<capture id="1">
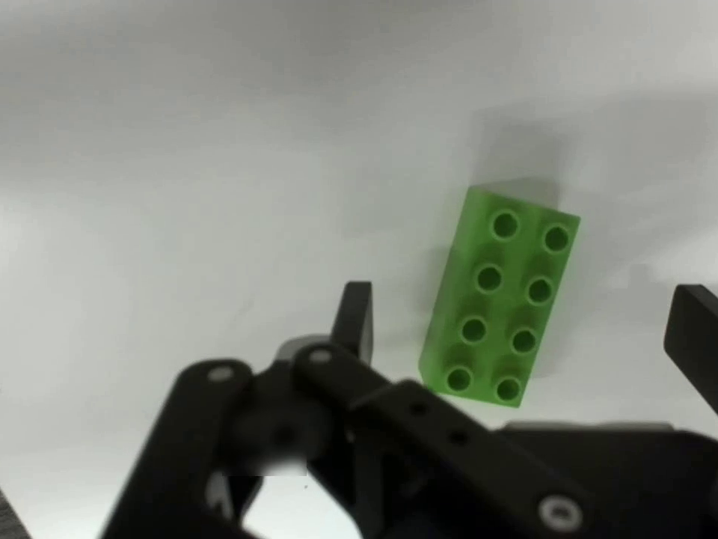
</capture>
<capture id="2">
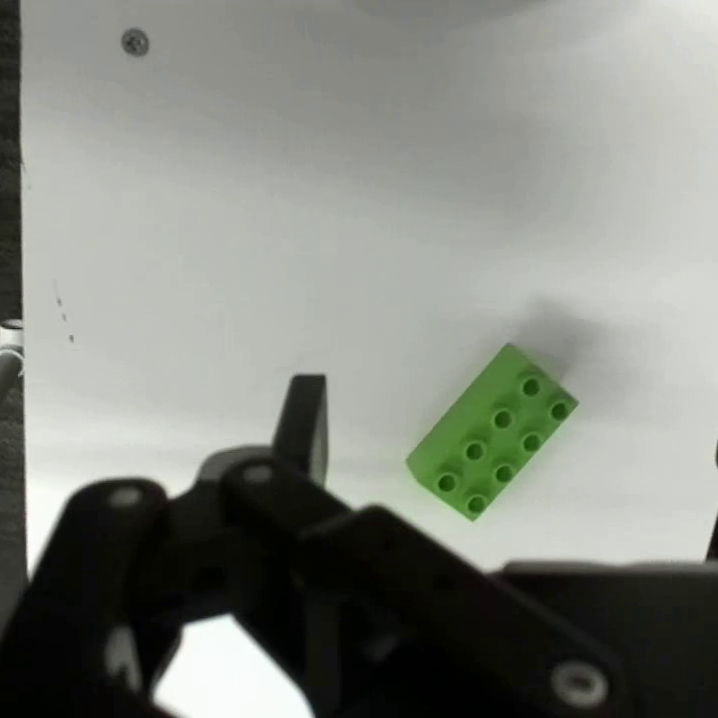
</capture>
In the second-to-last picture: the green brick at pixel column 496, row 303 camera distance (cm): 18.0
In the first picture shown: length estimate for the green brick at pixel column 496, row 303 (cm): 6.8
